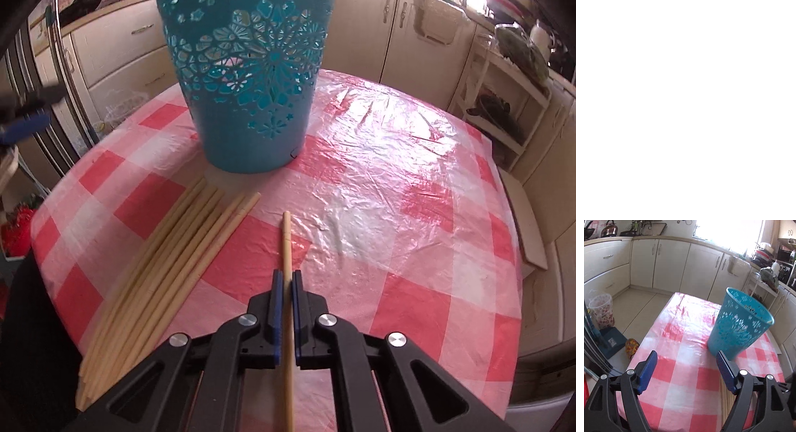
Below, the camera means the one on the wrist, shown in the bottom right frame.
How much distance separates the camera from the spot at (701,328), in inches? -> Looks like 12.7 inches.
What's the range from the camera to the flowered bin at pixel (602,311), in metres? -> Approximately 0.526 metres.
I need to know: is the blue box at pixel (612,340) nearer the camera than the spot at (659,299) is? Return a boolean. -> true
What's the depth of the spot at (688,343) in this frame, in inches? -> Around 10.4 inches.
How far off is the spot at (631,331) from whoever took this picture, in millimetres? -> About 747 millimetres from the camera.
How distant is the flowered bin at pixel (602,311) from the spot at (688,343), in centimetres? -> The distance is about 71.2 centimetres.
